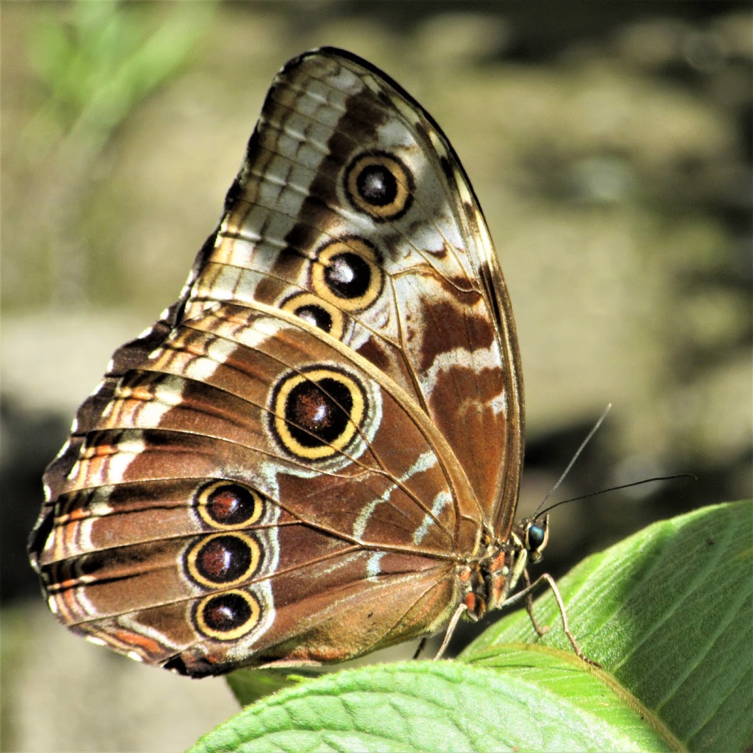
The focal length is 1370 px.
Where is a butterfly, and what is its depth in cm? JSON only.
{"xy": [304, 409], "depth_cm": 18.3}
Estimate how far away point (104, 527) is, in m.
0.182
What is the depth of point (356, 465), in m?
0.181
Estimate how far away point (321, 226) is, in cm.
18.1
